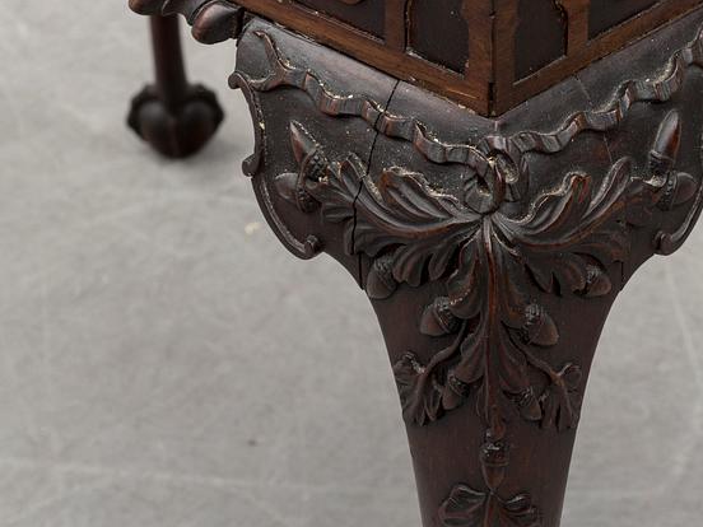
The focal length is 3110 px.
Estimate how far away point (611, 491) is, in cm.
240.8
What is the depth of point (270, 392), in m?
2.51
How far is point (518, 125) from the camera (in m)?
1.87
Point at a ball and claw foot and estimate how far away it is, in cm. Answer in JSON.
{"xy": [176, 120], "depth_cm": 275.5}
